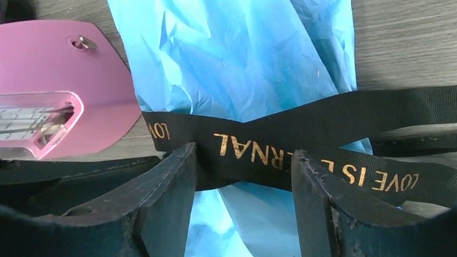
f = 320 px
(1) Q: lateral offset of the pink metronome at (20, 90) from the end effector's fingertips. Measure in centimeters.
Solution: left by 15.1
(2) Report the distance the pink metronome at (20, 90) lies ahead of the fingertips along the gripper's heading. Measure in centimeters. Number only.
Solution: 6.8
(3) how far do the fingers have to go forward to get to the black ribbon at (349, 128)
Measure in centimeters. Number only.
Solution: 2.0
(4) Is the black ribbon at (349, 128) on the left or right of the gripper as seen in the photo?
Solution: right
